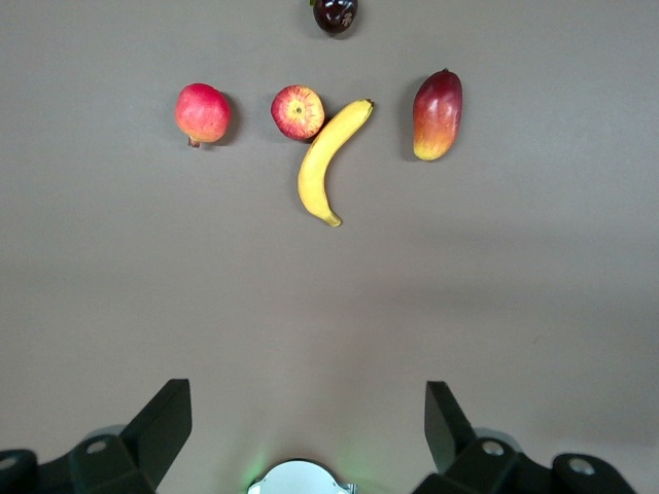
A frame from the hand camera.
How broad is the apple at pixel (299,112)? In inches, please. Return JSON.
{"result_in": 2.8}
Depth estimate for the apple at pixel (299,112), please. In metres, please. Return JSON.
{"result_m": 0.540}
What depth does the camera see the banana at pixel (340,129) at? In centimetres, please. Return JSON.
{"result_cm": 56.7}
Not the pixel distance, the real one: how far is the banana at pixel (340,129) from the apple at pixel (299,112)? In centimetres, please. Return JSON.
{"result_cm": 6.4}
